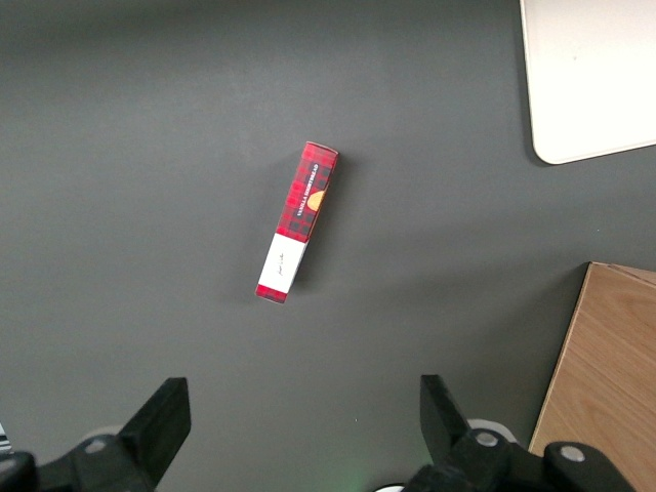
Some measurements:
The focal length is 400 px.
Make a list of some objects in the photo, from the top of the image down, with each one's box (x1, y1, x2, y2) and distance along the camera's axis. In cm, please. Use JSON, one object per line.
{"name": "white tray", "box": [521, 0, 656, 164], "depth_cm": 53.3}
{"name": "red plaid box", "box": [255, 142, 338, 303], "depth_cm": 50.4}

